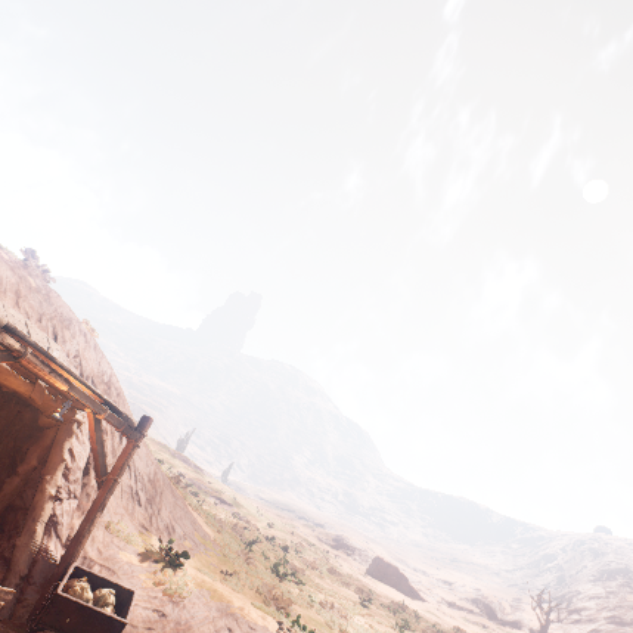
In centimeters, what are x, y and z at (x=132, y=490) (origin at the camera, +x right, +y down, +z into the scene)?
(-564, 544, 1425)

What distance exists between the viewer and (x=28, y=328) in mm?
12474

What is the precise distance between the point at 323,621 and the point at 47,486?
35.4 feet

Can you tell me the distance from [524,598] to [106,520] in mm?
70680

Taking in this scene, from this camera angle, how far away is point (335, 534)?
61.6 metres

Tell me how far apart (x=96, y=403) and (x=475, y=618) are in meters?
61.4

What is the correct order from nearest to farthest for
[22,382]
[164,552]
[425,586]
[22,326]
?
[22,382] < [22,326] < [164,552] < [425,586]

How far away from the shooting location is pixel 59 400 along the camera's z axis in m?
11.8

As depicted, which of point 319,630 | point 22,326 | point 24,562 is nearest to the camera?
point 24,562

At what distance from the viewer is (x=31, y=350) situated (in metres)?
8.90

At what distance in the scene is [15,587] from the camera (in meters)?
9.54

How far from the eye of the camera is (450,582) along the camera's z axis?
6360cm

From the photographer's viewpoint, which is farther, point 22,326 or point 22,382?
point 22,326

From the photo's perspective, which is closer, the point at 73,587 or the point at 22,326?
the point at 73,587

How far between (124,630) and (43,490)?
367cm

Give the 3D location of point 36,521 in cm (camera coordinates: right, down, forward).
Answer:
(-627, 467, 1041)

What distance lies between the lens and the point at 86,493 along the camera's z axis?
1251cm

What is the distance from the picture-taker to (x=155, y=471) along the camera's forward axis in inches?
630

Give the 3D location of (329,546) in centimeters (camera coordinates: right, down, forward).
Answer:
(174, 2945, 5747)

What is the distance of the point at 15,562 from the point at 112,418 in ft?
11.7

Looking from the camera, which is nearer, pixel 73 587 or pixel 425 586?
pixel 73 587

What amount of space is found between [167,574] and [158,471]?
5.22 m

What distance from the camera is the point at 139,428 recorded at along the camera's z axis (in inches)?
443
